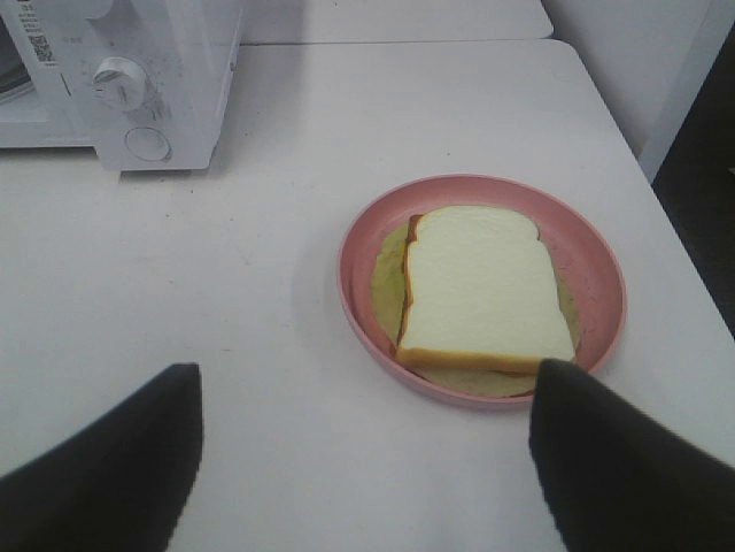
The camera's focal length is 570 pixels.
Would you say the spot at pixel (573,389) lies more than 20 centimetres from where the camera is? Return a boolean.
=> False
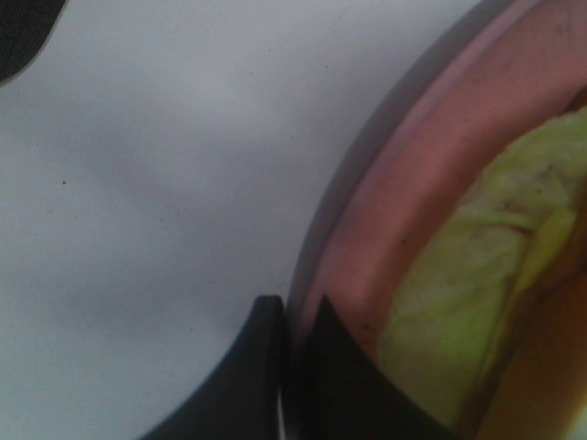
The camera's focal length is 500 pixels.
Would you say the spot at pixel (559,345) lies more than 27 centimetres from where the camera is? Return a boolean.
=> False
